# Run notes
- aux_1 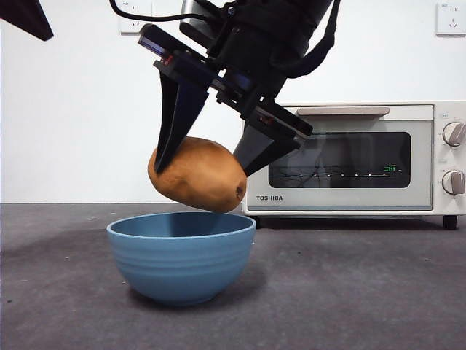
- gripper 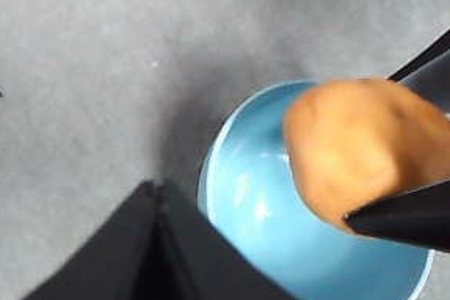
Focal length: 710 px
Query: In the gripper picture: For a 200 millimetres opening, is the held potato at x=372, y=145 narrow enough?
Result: yes
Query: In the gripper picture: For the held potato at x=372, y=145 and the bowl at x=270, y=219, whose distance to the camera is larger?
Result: the bowl
